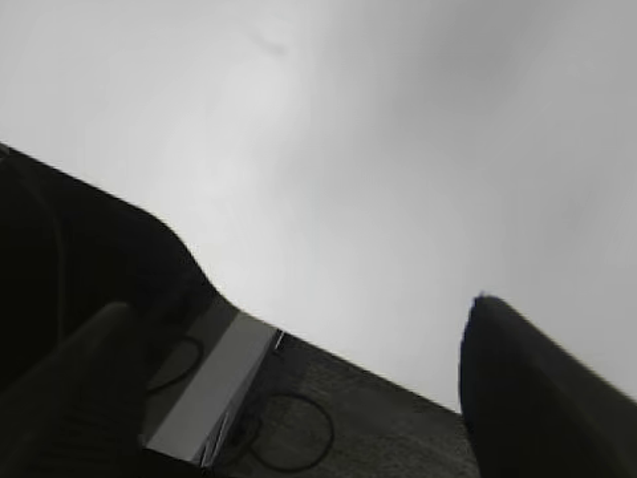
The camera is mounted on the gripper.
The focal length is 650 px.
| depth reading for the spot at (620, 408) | 0.08 m. |
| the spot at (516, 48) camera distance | 0.26 m. |
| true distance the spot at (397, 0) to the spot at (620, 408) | 0.21 m. |
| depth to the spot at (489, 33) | 0.26 m. |
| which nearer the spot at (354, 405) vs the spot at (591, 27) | The spot at (591, 27). |
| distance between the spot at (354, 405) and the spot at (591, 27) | 1.04 m. |
